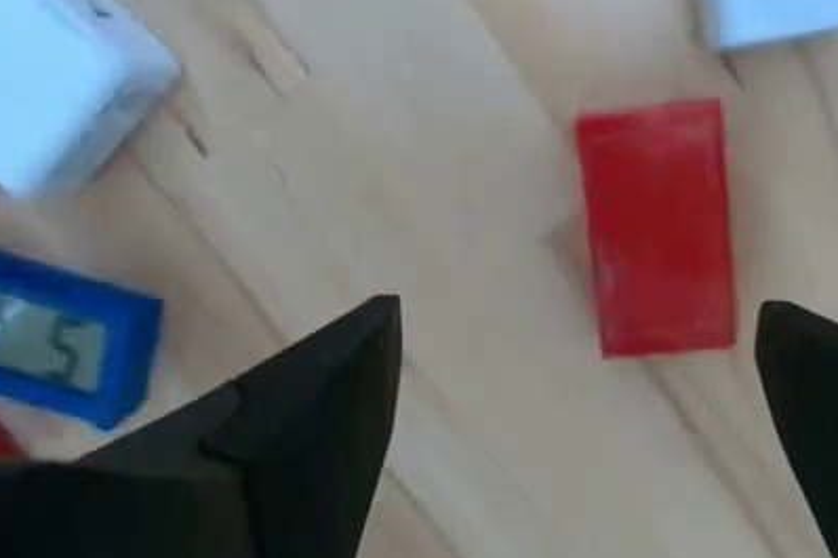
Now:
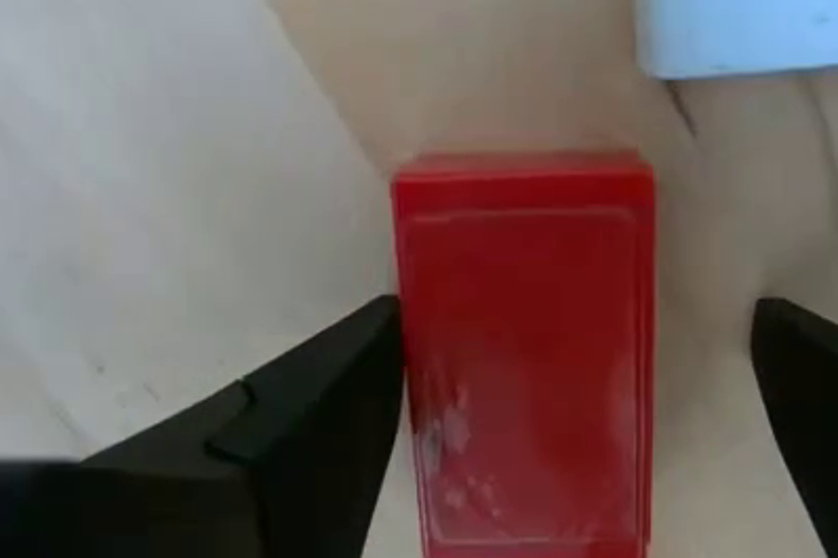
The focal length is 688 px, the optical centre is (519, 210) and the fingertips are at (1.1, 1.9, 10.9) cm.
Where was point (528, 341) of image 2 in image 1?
[652, 211]
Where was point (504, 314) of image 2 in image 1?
[637, 196]
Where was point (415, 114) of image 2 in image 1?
[573, 92]
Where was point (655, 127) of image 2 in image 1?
[719, 88]
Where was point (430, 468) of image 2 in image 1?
[607, 292]
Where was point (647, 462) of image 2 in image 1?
[731, 282]
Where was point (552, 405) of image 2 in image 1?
[668, 249]
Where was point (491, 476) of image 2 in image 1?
[641, 295]
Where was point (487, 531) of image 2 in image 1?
[640, 331]
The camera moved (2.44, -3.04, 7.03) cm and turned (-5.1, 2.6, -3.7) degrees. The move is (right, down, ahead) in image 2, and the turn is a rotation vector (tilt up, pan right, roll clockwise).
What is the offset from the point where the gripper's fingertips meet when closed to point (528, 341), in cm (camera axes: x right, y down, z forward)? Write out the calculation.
Same point in image 1: (652, 211)
Lens distortion: small
With the camera's turn undone = (652, 211) rotated by (5.1, -2.6, 3.7) degrees = (622, 157)
Parallax in y = 157 - 341 = -184 px
Pixels from centre = 157 - 210 = -53 px
Depth = (focal length × move down - pixels from centre × move ahead) / parallax = (688 × (-3.04) - (-53) × 7.03) / (-184) = (-2091.52 - (-372.59)) / (-184) = -1718.93 / (-184) = 9.3 cm
Right of the camera = (x - centre x) × depth / focal length = (528 - 519) × 9.3 / 688 = 0.1 cm
Down from the camera = (y - centre y) × depth / focal length = (341 - 210) × 9.3 / 688 = 1.8 cm
Offset = (right, down, depth) - fingertips = (0.1, 1.8, 9.3) - (1.1, 1.9, 10.9) = (-1.0, -0.1, -1.6) cm
Between the fingers? yes
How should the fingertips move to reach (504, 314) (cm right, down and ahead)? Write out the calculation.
Same point in image 1: (637, 196)
Lens distortion: small
With the camera's turn undone = (637, 196) rotated by (5.1, -2.6, 3.7) degrees = (608, 141)
Parallax in y = 141 - 314 = -173 px
Pixels from centre = 141 - 210 = -69 px
Depth = (focal length × move down - pixels from centre × move ahead) / parallax = (688 × (-3.04) - (-69) × 7.03) / (-173) = (-2091.52 - (-485.07)) / (-173) = -1606.45 / (-173) = 9.3 cm
Right of the camera = (x - centre x) × depth / focal length = (504 - 519) × 9.3 / 688 = -0.2 cm
Down from the camera = (y - centre y) × depth / focal length = (314 - 210) × 9.3 / 688 = 1.4 cm
Offset = (right, down, depth) - fingertips = (-0.2, 1.4, 9.3) - (1.1, 1.9, 10.9) = (-1.3, -0.5, -1.6) cm
Between the fingers? maybe
